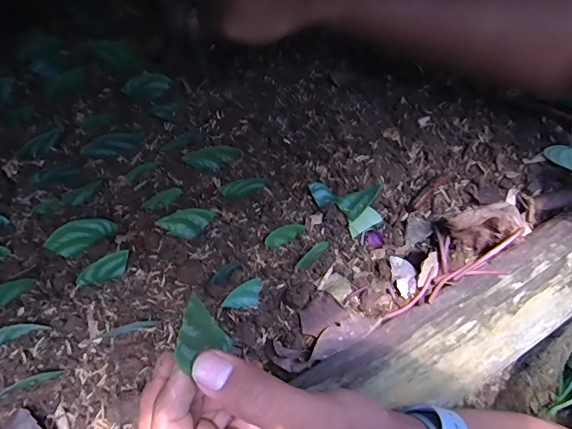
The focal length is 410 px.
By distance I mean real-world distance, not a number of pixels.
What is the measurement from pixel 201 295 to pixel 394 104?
286mm

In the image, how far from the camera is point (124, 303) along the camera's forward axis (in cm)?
31.5

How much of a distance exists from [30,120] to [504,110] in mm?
489

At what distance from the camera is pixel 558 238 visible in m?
0.35

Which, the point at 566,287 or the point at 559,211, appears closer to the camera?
the point at 566,287

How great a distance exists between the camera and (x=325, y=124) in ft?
1.42

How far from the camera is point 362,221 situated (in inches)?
13.88

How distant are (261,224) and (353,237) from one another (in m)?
0.08

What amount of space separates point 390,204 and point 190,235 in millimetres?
180

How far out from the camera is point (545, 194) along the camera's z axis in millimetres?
391

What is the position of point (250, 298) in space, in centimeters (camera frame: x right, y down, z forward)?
(-2.8, 6.6, 32.0)

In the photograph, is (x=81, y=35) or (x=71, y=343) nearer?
(x=71, y=343)

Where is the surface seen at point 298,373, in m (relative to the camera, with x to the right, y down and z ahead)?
(0.009, 0.115, 0.298)

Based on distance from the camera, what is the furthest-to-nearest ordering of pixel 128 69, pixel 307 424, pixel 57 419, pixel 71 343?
1. pixel 128 69
2. pixel 71 343
3. pixel 57 419
4. pixel 307 424

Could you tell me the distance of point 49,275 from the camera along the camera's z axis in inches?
13.24

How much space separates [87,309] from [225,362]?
18.6 cm

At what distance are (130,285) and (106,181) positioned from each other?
0.365ft

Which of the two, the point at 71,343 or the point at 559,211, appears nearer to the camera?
the point at 71,343

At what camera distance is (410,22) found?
1.095 feet

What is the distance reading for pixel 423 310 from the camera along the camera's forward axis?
31.2 cm

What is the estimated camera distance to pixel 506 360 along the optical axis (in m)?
0.30

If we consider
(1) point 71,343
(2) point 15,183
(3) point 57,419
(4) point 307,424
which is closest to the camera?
(4) point 307,424

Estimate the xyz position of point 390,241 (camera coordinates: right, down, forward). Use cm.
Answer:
(8.8, 2.3, 35.2)
